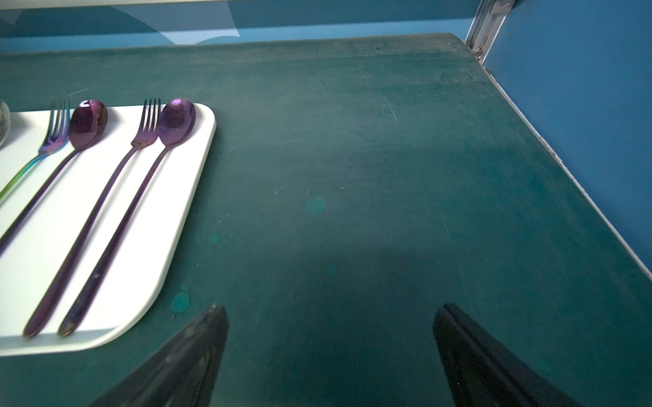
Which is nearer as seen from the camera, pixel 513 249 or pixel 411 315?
pixel 411 315

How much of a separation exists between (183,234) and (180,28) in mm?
375

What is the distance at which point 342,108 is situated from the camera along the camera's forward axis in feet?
0.966

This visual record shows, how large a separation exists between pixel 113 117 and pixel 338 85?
0.290 metres

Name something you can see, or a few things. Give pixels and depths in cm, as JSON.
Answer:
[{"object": "tray", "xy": [166, 211], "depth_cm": 20.8}]

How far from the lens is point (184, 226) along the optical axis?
0.200 m

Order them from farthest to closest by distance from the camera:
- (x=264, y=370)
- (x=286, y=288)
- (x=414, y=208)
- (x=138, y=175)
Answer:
(x=138, y=175)
(x=414, y=208)
(x=286, y=288)
(x=264, y=370)

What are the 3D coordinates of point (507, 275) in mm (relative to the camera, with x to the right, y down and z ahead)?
(140, 54, 173)

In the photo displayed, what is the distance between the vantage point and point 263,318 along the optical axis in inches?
6.27

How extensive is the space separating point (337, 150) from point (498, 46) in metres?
0.349

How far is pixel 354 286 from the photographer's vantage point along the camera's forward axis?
0.561 feet

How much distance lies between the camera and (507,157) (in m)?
0.242

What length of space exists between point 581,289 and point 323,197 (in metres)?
0.205

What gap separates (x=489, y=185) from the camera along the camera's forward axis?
22.2 centimetres

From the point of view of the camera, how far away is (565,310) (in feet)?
0.523

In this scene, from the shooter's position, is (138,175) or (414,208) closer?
(414,208)

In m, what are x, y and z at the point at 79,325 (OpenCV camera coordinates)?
(-0.168, 0.081, 0.157)

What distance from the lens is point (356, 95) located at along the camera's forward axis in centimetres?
31.0
